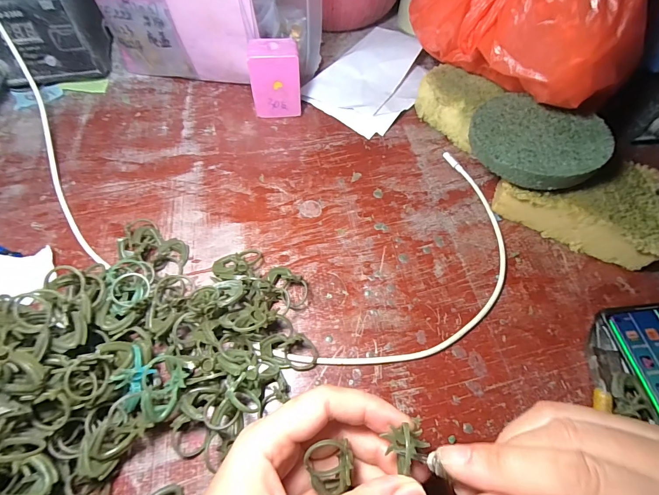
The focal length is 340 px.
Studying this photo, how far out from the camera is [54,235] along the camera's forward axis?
0.29 metres

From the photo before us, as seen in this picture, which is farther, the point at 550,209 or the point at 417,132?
the point at 417,132

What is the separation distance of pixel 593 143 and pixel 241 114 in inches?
13.10

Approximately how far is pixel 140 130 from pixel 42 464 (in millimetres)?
302

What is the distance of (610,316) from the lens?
26.2 cm

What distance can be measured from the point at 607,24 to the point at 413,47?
0.718ft

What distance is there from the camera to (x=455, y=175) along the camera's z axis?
347 millimetres

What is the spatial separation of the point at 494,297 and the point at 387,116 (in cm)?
22.1

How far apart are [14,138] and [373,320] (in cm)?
39.5

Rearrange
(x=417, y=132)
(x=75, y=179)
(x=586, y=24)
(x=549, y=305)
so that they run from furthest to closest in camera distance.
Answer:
(x=417, y=132) → (x=75, y=179) → (x=549, y=305) → (x=586, y=24)

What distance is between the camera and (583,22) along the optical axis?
229 millimetres

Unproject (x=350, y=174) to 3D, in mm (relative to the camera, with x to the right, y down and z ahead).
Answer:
(21, -72, 341)

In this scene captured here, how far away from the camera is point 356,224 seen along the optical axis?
310mm

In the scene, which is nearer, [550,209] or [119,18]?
[550,209]

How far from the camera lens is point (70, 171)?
325 mm

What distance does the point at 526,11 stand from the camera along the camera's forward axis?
0.810 feet

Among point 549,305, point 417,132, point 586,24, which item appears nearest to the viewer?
point 586,24

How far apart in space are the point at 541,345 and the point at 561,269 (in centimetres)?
7.8

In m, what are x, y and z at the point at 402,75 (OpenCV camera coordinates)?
(0.087, -0.204, 0.407)

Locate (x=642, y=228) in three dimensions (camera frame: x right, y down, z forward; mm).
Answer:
(251, -15, 274)

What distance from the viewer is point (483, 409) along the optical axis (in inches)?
9.16

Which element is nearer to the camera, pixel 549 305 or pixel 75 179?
pixel 549 305

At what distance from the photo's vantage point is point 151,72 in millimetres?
394
